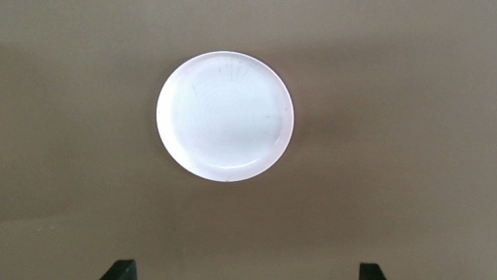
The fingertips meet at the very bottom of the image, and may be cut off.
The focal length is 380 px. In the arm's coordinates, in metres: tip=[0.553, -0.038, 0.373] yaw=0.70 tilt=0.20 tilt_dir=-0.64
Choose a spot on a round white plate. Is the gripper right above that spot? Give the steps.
Round white plate: at (225, 108)
Spot straight below the gripper: (252, 94)
Error right in the image: about -0.039 m
Error up in the image: about -0.020 m
Image right, in the arm's axes = (cos(yaw), sin(yaw)) = (cos(0.70), sin(0.70)) = (0.765, 0.644)
Image up, in the arm's axes = (-sin(yaw), cos(yaw)) = (-0.644, 0.765)
Move = error right * image right + error up * image up = -0.039 * (0.765, 0.644) + (-0.020) * (-0.644, 0.765) = (-0.017, -0.040) m
Target = tip + move = (0.553, -0.038) + (-0.017, -0.040) = (0.536, -0.078) m
Distance to move = sqrt((-0.017)^2 + (-0.040)^2) = 0.043 m
Lined up (within 0.02 m)? 0.043 >= 0.02, so no
